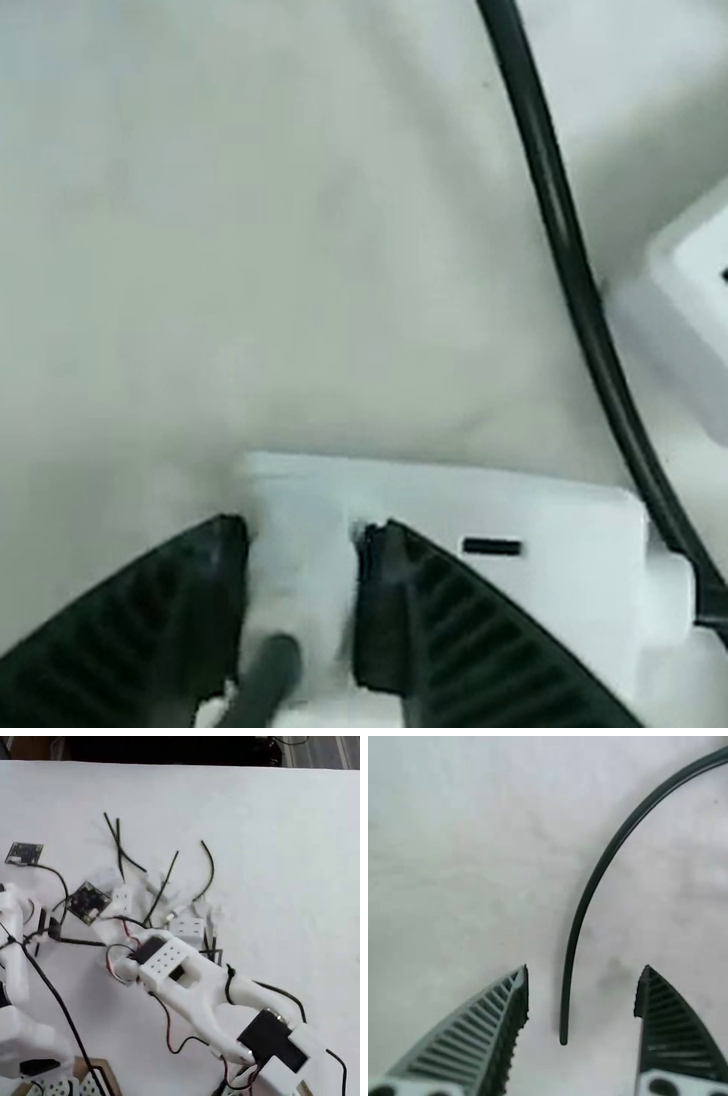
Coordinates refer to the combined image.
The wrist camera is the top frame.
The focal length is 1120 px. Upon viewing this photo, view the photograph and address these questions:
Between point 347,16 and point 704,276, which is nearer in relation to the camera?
point 704,276

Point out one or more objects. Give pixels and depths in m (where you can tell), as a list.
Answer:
- white cabled block (508,574)
- black lead (557,200): 0.137 m

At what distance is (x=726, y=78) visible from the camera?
0.15 m

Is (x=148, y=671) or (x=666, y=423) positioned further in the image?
(x=666, y=423)

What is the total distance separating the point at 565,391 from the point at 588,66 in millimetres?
42

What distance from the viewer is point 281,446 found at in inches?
5.51

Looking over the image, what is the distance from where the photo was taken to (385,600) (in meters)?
0.12

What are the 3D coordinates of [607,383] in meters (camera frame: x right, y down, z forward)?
(0.030, 0.003, 0.139)

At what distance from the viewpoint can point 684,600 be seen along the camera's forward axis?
0.13 meters

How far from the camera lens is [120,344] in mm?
139

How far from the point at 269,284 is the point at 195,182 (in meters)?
0.02

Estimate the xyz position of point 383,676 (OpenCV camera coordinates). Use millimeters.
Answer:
(2, 32, 115)

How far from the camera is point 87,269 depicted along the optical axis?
0.14 meters

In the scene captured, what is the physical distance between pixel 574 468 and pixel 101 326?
6.2 cm

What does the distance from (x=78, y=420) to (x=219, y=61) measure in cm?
4.8

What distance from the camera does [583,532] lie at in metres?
0.13

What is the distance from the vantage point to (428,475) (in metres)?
0.13
